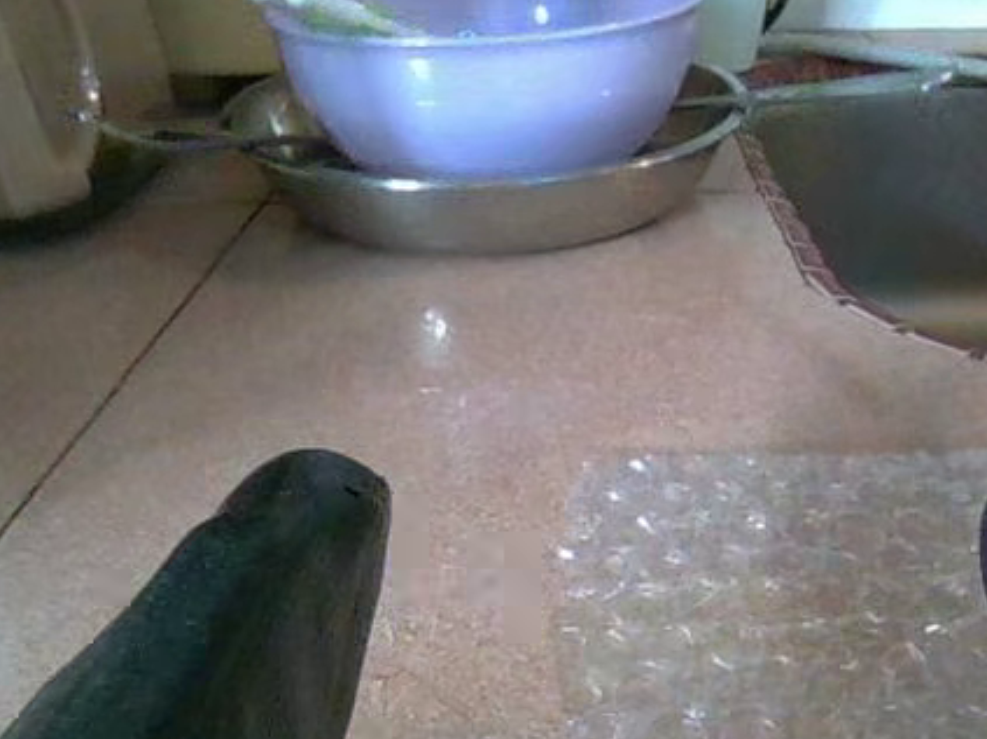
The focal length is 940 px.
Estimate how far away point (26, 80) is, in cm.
28.4
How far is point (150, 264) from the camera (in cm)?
30.0
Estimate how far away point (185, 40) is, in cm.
39.2
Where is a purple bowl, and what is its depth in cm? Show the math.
Location: (565, 78)
Endpoints: (288, 68), (684, 68)
Size in pixels = 684 − 288 = 396 px
Real size ≈ 12.1 cm
Depth = focal length × real size / size in pixels = 940 × 12.1 / 396 = 28.7 cm
